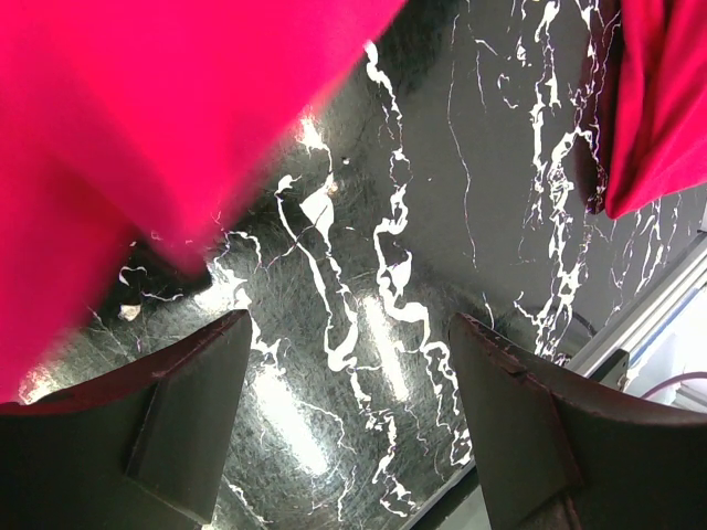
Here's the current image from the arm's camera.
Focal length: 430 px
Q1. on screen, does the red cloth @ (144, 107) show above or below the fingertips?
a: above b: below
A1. a

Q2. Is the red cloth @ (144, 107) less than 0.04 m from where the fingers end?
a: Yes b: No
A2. b

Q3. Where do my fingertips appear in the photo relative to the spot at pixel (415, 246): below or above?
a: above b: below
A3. b

